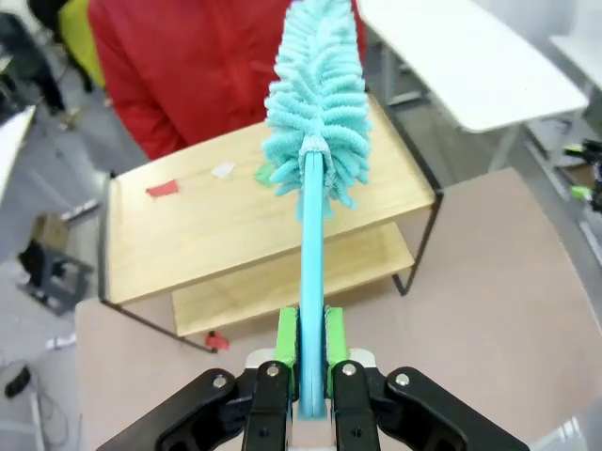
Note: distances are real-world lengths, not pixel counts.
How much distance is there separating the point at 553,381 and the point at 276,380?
2.298 ft

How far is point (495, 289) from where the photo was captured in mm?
628

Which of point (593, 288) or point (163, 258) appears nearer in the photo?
point (163, 258)

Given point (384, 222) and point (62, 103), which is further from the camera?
point (62, 103)

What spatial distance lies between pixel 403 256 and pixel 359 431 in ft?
1.519

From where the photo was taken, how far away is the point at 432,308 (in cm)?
63.2

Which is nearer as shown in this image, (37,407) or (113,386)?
(113,386)

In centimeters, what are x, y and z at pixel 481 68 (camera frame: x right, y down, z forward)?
(58.6, -55.5, 96.2)

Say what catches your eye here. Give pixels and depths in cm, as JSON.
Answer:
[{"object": "shelf", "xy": [189, 236], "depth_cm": 38.1}]

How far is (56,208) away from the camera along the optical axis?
7.066ft

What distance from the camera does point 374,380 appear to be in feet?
0.337

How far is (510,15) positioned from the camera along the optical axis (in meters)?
1.267

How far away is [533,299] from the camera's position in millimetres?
601

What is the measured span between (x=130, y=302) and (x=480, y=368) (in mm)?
601

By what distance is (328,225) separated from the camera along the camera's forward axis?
0.363 m

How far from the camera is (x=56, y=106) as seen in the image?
8.187 ft

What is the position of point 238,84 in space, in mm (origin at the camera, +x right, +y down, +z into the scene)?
(-121, -258, 551)

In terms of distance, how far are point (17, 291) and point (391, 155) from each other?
2.741 m
